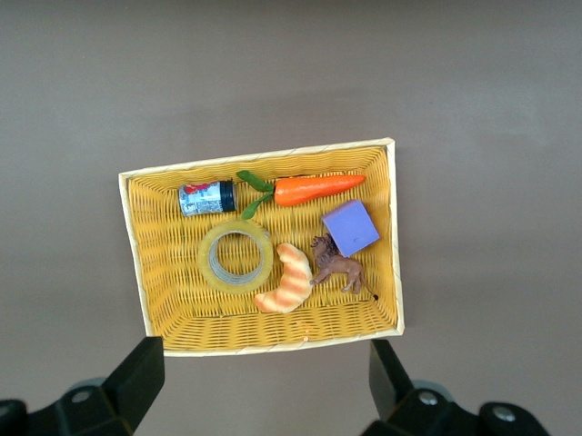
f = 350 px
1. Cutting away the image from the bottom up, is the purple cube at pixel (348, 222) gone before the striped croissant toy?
no
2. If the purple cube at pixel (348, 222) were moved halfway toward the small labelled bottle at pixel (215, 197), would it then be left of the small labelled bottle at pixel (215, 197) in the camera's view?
no
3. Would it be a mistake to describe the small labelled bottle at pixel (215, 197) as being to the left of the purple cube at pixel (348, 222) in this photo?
no
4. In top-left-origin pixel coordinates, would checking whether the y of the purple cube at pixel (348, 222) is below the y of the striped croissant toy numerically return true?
yes
